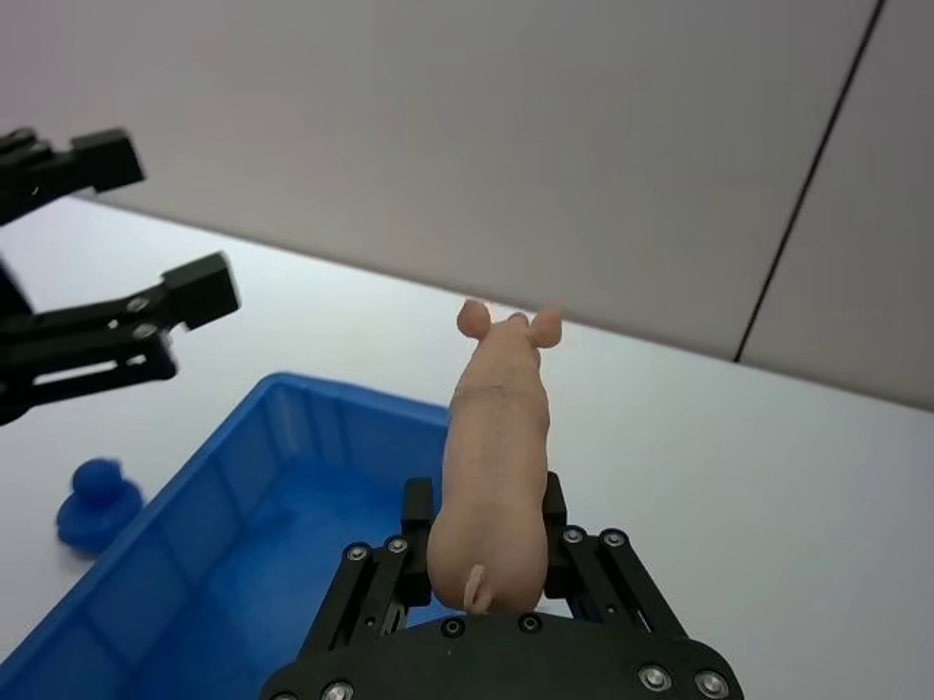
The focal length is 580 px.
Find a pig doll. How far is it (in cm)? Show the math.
Position in the image: (496, 454)
Edges: (445, 453), (547, 465)
Size in the image = sqrt((547 - 445)**2 + (465 - 453)**2) = 103 px
True size ~ 2.7 cm
Depth = focal length * true size / size in the image = 580 * 2.7 / 103 = 15.2 cm
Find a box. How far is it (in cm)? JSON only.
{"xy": [221, 489], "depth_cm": 33.1}
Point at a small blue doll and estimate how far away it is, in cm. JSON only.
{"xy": [95, 500], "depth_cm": 34.2}
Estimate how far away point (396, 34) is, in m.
0.463
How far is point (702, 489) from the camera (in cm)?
39.2
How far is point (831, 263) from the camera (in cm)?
42.9
